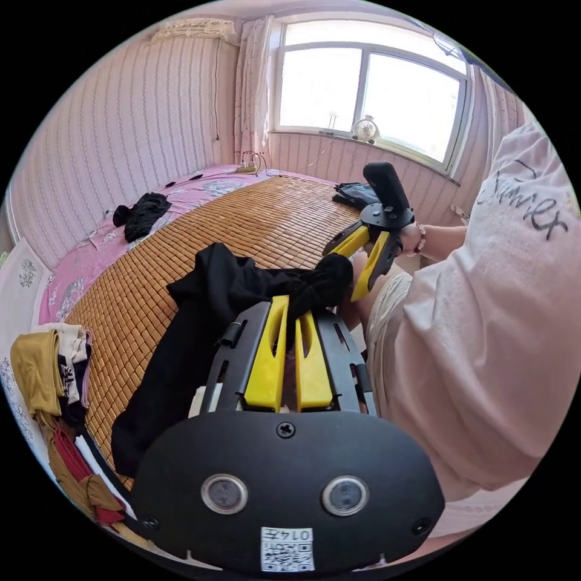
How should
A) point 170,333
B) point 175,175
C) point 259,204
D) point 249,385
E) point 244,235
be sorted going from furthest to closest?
1. point 175,175
2. point 259,204
3. point 244,235
4. point 170,333
5. point 249,385

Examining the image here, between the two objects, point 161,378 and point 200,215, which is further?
point 200,215

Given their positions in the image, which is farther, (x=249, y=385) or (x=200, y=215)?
(x=200, y=215)

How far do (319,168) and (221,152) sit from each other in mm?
1414

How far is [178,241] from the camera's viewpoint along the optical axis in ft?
2.18

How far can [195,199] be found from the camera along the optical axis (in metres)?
0.98

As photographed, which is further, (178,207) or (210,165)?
(210,165)

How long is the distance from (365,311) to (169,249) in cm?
81.7

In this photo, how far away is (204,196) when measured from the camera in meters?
1.01

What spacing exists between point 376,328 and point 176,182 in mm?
2135

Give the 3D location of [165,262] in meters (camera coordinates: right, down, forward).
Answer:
(-0.520, -0.136, 0.577)

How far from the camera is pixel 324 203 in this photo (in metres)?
0.96

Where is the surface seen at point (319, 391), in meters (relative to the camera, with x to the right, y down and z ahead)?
(0.011, 0.040, 0.064)

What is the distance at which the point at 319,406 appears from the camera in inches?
2.38

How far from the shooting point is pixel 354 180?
5.152 ft

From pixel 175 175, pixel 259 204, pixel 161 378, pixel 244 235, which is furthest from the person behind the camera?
pixel 175 175

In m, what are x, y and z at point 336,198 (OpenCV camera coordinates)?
(0.283, -0.627, 0.976)

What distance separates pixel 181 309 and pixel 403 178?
208.9cm

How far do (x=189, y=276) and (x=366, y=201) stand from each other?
971mm

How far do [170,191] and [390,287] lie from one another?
1.81m

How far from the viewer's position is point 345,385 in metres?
0.07

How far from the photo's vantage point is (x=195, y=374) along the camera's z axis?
31.7cm

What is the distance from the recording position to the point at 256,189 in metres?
1.07
